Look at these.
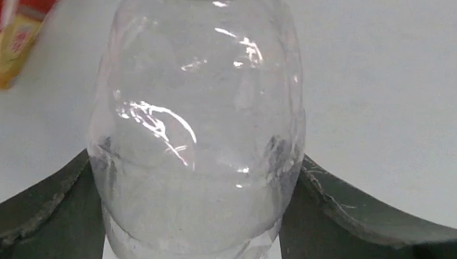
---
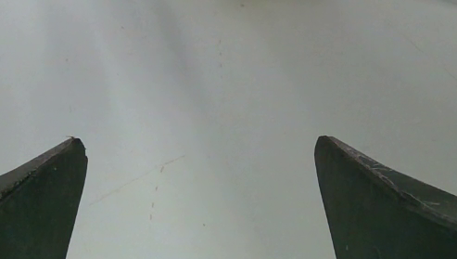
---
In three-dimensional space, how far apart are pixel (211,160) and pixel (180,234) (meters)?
0.074
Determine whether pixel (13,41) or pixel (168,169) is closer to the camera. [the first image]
pixel (168,169)
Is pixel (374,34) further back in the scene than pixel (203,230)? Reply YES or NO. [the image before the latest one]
YES
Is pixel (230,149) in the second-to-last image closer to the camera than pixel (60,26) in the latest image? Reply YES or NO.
YES
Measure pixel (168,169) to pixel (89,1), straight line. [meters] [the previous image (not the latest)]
0.397
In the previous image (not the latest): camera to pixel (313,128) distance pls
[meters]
0.329
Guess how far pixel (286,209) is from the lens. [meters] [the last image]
0.365
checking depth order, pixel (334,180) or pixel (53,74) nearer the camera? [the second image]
pixel (334,180)
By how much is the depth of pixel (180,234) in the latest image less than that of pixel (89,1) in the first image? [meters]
0.068
